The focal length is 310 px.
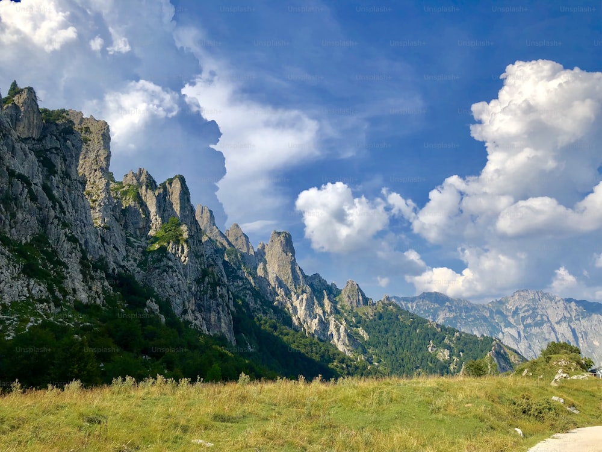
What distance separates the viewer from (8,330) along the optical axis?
151ft

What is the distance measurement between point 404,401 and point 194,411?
11166mm

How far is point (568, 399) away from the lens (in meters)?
21.3

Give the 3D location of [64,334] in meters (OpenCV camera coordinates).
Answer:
(-41.66, 19.11, 55.09)

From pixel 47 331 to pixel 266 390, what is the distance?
49167mm

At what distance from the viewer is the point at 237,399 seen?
16.6 m

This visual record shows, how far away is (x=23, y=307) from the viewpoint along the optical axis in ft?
176

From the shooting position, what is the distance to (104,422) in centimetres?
1116

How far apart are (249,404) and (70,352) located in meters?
34.3

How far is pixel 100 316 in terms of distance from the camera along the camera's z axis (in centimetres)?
7706

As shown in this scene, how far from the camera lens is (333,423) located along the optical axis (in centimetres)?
1394

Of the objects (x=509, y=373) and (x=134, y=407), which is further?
(x=509, y=373)

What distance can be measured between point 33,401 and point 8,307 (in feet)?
174

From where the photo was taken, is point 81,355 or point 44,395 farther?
point 81,355

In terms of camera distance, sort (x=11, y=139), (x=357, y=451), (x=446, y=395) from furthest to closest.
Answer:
(x=11, y=139) > (x=446, y=395) > (x=357, y=451)

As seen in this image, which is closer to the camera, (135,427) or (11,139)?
(135,427)

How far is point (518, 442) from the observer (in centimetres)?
1284

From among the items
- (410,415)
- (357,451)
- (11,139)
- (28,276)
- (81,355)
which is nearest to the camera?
(357,451)

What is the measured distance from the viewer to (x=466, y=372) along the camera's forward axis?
44344 mm

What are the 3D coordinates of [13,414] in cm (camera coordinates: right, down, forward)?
(-965, 631, 1052)

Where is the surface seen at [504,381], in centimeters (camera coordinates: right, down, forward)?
(1547, 1181, 2378)

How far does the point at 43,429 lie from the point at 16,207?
85115 mm

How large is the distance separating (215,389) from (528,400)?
18.3 m
